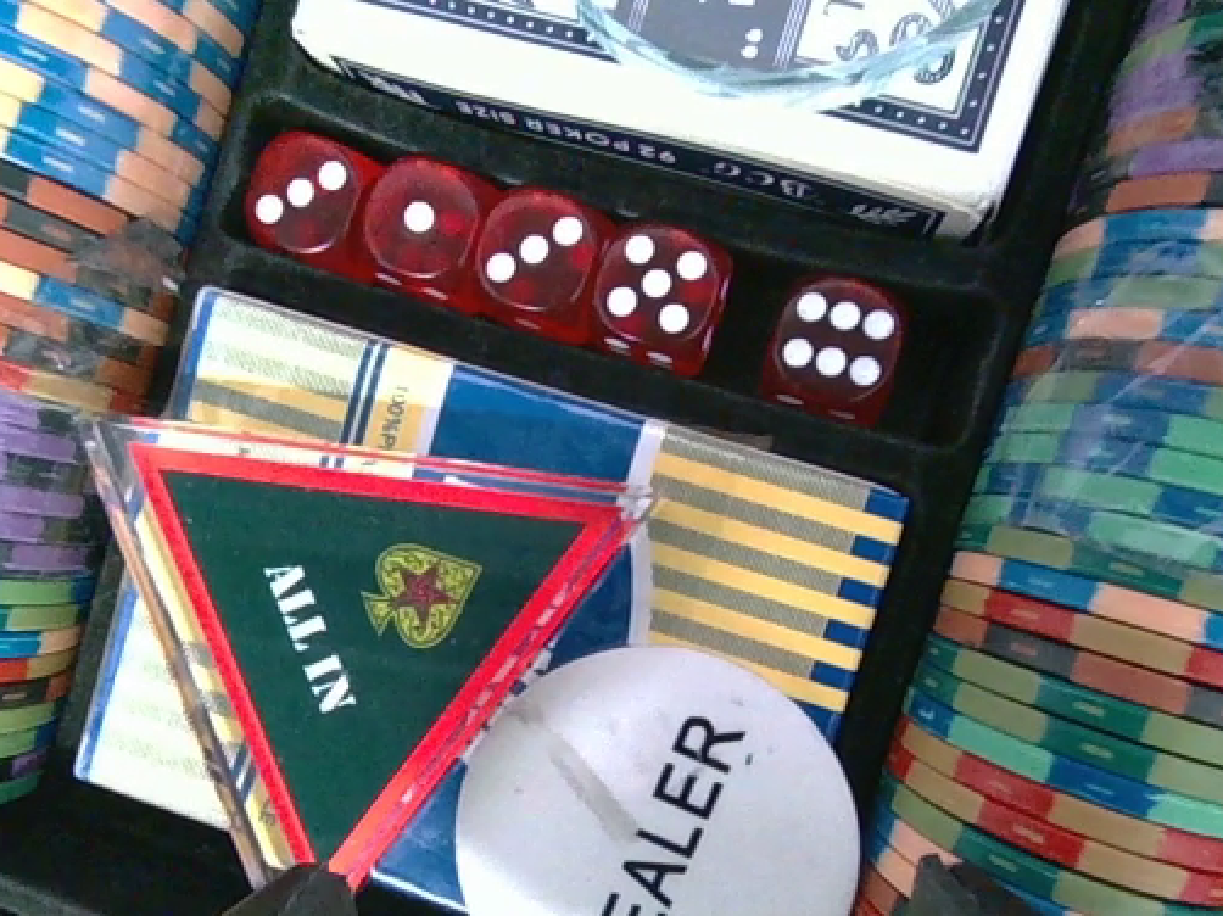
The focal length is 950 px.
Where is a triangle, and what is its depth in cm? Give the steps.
Location: (369, 605)
Endpoints: (160, 434), (501, 703)
Apparent size = √((501 - 160)² + (703 - 434)²) = 434 px
Actual size ≈ 5.2 cm
Depth = focal length × actual size / apparent size = 950 × 5.2 / 434 = 11.4 cm
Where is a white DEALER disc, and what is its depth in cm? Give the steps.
Location: (656, 841)
Endpoints: (456, 846), (858, 846)
Apparent size = 858 - 456 = 402 px
Actual size ≈ 4.5 cm
Depth = focal length × actual size / apparent size = 950 × 4.5 / 402 = 10.6 cm
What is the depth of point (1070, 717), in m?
0.094
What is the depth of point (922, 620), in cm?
11.4
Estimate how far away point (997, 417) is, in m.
0.111
